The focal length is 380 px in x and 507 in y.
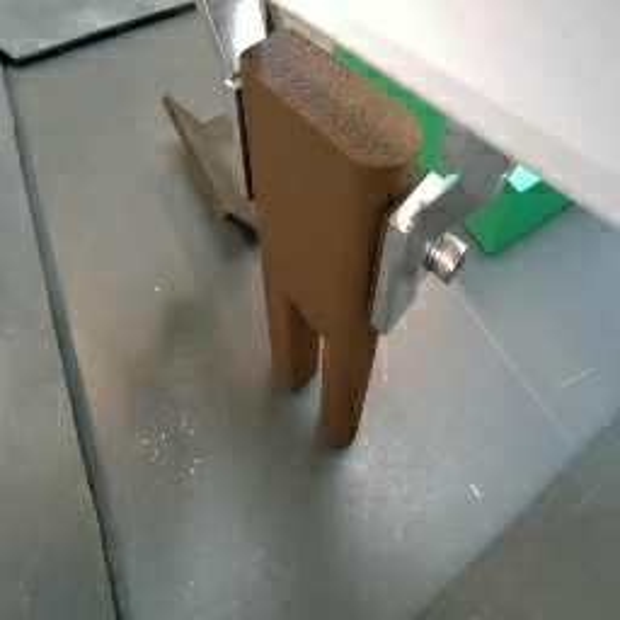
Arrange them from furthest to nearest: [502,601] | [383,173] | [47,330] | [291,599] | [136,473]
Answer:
[47,330] > [136,473] > [291,599] > [502,601] > [383,173]

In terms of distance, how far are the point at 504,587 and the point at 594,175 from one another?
0.542 ft

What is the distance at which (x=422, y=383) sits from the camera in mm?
242

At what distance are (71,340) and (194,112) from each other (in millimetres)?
199

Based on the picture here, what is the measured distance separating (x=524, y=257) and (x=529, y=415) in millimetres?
100

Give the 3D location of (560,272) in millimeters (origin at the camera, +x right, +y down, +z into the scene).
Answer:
(194, -21, 281)

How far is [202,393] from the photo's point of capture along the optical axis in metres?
0.238

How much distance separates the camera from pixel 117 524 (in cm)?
20.5

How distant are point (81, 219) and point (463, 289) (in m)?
0.300

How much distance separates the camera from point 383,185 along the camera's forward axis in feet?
0.340

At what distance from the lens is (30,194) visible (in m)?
0.313

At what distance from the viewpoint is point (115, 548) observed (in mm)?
200

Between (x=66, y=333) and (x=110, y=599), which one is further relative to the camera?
(x=66, y=333)

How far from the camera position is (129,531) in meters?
0.203

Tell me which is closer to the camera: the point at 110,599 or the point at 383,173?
the point at 383,173

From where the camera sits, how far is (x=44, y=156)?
334 millimetres

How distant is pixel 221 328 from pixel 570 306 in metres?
0.248

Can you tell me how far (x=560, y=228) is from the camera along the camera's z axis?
0.300 m

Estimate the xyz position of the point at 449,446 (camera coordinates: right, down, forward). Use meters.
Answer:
(0.087, 0.061, 0.225)

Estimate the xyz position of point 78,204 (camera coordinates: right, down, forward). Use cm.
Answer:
(-18.5, -6.5, 30.9)

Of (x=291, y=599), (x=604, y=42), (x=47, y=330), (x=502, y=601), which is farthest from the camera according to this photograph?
(x=47, y=330)

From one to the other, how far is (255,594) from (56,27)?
1.512 ft

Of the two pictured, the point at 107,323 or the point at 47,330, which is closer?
the point at 47,330
